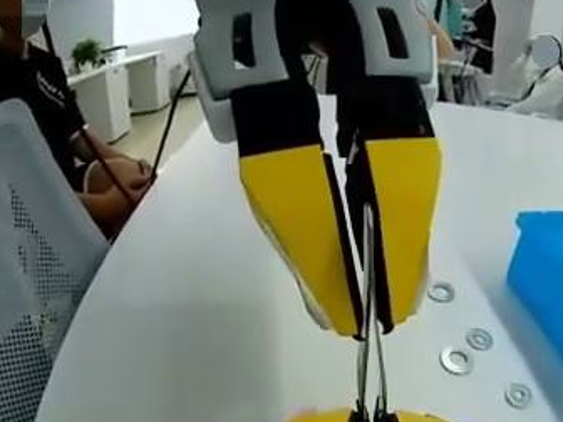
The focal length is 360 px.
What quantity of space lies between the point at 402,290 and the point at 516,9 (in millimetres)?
4953

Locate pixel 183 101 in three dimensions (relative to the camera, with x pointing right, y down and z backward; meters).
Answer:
(-1.313, -1.400, -4.316)

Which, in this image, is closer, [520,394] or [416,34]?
[416,34]

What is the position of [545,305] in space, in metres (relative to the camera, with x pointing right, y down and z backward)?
(0.160, 0.057, -0.167)

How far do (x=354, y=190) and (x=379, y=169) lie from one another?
11 millimetres

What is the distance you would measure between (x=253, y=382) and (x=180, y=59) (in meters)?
4.577

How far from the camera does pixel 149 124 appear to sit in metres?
3.487

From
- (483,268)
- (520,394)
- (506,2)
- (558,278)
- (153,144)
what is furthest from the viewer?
(506,2)

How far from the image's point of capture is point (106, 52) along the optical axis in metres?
3.516

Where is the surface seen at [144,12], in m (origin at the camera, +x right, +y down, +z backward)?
(-1.905, -2.515, -3.807)

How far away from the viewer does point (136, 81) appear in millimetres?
3668

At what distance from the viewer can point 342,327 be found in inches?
2.96

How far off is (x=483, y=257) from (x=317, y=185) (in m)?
0.220

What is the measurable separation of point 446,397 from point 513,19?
4.877 meters

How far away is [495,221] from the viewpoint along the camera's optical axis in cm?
28.4

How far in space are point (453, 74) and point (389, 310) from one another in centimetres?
237.6

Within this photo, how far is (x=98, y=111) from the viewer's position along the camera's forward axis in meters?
2.942

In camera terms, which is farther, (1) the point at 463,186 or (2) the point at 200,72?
(1) the point at 463,186

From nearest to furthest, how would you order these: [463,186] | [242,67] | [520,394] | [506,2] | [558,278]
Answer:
[242,67] < [520,394] < [558,278] < [463,186] < [506,2]

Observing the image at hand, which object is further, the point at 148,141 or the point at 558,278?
the point at 148,141

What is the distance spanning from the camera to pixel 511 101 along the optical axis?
182.6 centimetres

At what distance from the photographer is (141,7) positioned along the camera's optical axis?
3778 millimetres

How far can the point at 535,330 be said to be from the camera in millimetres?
170
